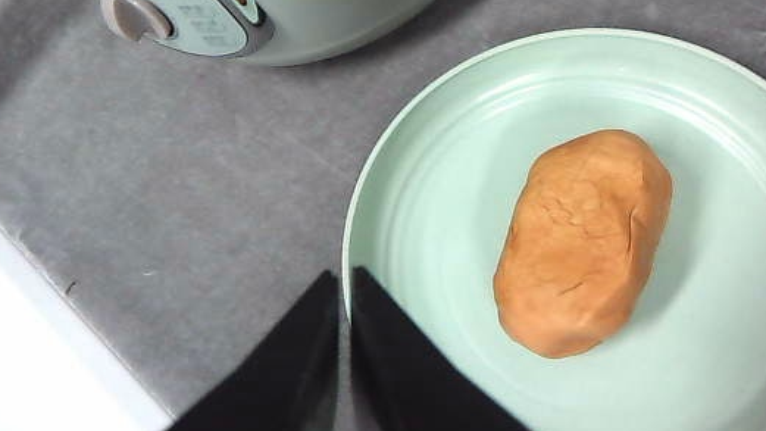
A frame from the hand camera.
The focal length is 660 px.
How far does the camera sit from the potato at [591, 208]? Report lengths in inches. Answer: about 9.3 inches
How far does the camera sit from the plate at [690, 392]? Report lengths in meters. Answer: about 0.252 meters
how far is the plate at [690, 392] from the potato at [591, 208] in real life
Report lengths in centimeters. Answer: about 8.4 centimeters
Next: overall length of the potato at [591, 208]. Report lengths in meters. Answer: about 0.088 meters
